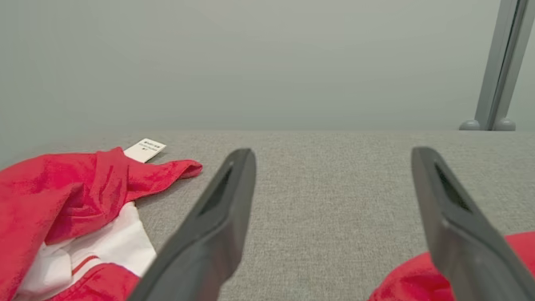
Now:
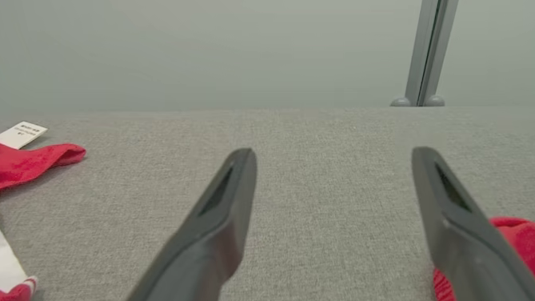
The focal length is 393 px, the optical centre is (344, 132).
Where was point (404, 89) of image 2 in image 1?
[474, 112]
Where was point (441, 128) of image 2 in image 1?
[524, 153]
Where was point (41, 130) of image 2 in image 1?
[161, 146]
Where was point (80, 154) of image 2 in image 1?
[198, 169]
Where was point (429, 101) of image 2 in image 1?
[499, 124]
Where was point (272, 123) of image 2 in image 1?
[360, 145]
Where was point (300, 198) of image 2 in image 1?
[396, 218]
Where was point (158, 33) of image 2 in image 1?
[245, 57]
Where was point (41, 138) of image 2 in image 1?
[161, 154]
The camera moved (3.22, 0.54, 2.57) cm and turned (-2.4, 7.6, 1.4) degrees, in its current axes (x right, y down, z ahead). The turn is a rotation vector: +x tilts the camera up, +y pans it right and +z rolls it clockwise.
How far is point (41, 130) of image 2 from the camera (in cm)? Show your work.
In image 1: (161, 146)
Lens distortion: too large to triangulate
Estimated depth ≈ 32.7 cm
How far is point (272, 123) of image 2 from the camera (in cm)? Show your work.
In image 1: (360, 145)
Lens distortion: small
Corrected for the turn = (360, 145) rotated by (2.4, -7.6, -1.4) degrees = (308, 129)
Parallax in x = 308 - 272 = 36 px
Pixels from centre = 308 - 344 = -36 px
Depth = (focal length * move right - pixels from centre * move ahead) / parallax = (393 * 3.22 - (-36) * 2.57) / 36 = (1265.46 - (-92.52)) / 36 = 1357.98 / 36 = 37.7 cm
